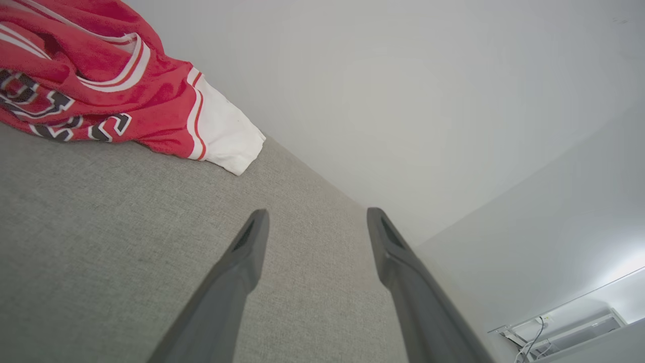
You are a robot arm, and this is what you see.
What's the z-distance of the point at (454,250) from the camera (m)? The point at (454,250) appears at a camera distance of 0.867 metres.
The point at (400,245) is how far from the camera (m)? The picture puts the point at (400,245) at a depth of 0.079 metres.
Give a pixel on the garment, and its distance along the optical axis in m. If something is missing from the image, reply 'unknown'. (101,75), 0.213 metres
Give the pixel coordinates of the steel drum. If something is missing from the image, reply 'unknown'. unknown
